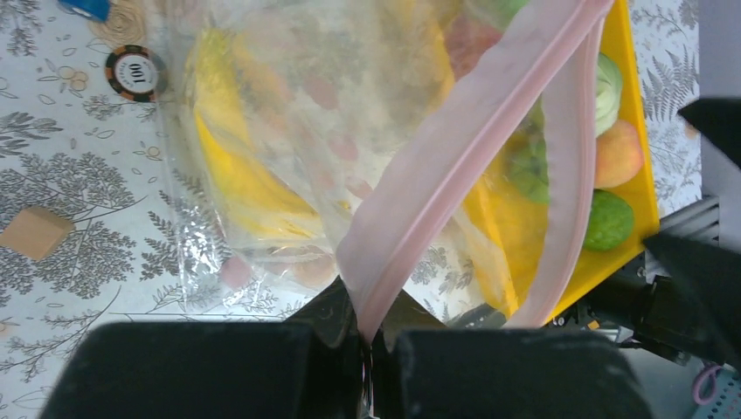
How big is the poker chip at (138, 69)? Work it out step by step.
True size: about 3.8 cm
Edge pixels: (119, 93), (152, 53)
Apparent size = sqrt((152 - 119)^2 + (93 - 53)^2) = 52 px
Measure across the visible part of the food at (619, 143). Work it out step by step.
True size: about 7.1 cm
Edge pixels: (619, 120), (619, 185)
Apparent size = 185 - 120 = 65 px
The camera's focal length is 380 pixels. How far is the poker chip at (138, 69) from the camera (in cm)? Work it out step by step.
Depth = focal length * true size / apparent size = 380 * 3.8 / 52 = 27.8 cm
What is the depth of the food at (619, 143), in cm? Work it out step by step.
Depth = focal length * true size / apparent size = 380 * 7.1 / 65 = 41.5 cm
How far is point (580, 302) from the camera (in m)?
0.48
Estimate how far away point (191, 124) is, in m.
0.29
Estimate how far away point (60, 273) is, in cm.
26.8
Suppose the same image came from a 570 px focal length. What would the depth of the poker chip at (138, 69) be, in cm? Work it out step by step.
Depth = focal length * true size / apparent size = 570 * 3.8 / 52 = 41.7 cm
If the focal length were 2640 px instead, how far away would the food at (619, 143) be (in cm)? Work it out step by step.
Depth = focal length * true size / apparent size = 2640 * 7.1 / 65 = 288.4 cm
